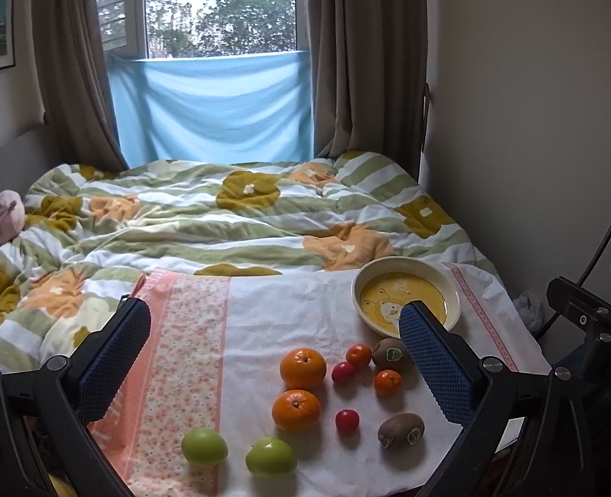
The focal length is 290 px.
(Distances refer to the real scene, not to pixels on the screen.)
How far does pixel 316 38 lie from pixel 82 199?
4.182 feet

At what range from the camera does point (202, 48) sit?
1.240 meters

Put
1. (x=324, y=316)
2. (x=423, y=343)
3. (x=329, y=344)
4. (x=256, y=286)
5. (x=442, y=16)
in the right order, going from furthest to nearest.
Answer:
(x=442, y=16), (x=256, y=286), (x=324, y=316), (x=329, y=344), (x=423, y=343)

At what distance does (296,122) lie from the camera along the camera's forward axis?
1.544m

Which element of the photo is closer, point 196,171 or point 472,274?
point 472,274

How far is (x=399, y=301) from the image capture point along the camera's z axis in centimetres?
50.3

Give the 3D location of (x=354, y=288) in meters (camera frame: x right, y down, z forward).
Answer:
(0.082, 0.067, 0.487)

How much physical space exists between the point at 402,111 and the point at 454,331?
130.4 cm

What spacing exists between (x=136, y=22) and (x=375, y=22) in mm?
1265

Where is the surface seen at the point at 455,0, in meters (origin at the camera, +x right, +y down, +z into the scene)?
(0.741, -1.092, 0.848)

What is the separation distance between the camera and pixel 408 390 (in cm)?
36.8

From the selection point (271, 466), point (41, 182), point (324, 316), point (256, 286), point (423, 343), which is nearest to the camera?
point (423, 343)

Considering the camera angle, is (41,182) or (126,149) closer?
(41,182)

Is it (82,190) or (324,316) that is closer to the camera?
(324,316)

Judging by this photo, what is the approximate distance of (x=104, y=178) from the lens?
4.144 ft

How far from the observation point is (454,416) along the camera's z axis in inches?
2.82

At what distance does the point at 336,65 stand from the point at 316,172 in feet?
1.700

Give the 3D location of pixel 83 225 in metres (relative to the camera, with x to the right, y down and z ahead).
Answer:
(-0.851, -0.067, 0.895)

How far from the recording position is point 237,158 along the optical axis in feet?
5.223

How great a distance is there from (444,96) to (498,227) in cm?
69.3

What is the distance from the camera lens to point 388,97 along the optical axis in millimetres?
1323

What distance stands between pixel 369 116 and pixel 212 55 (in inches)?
35.59

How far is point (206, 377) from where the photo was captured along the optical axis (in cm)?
37.5
